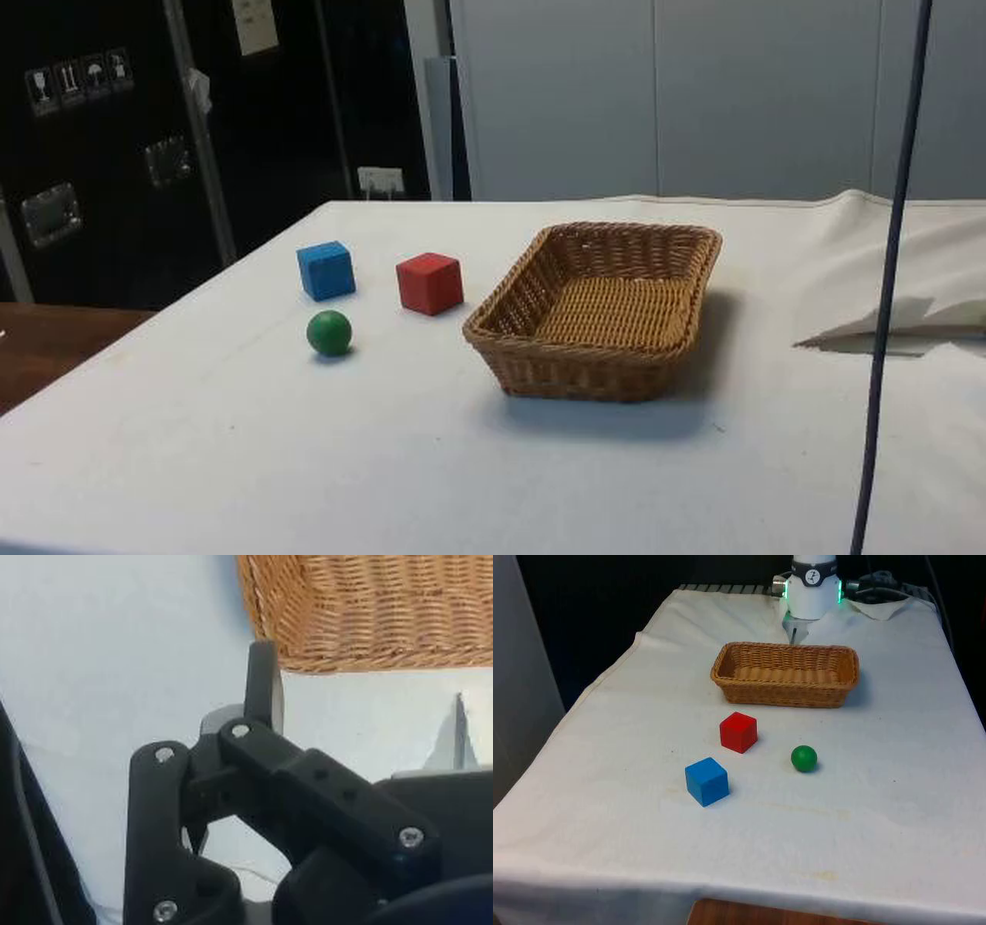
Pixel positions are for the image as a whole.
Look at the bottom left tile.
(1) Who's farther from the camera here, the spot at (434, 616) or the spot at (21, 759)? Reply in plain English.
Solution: The spot at (21, 759) is the farther one.
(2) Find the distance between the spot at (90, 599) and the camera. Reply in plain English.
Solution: 65.9 cm.
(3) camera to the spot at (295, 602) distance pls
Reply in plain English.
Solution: About 60.9 cm.
